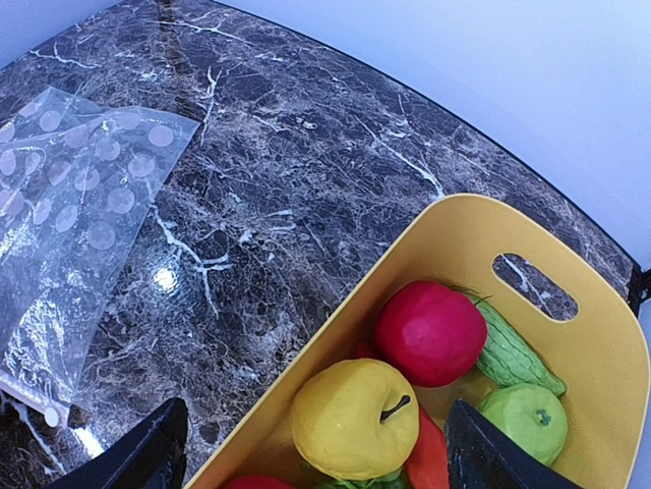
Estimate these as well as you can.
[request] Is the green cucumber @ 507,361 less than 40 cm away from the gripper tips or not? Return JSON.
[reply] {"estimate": true}
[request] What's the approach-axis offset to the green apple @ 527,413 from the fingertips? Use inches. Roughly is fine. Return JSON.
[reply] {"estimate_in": 2}
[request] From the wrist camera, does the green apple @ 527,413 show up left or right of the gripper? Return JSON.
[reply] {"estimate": "right"}
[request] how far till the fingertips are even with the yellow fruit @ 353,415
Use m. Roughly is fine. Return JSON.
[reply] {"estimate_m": 0.05}
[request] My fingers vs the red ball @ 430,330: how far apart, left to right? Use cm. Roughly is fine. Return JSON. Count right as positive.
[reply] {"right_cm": 7}
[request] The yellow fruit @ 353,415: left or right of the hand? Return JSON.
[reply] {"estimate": "right"}
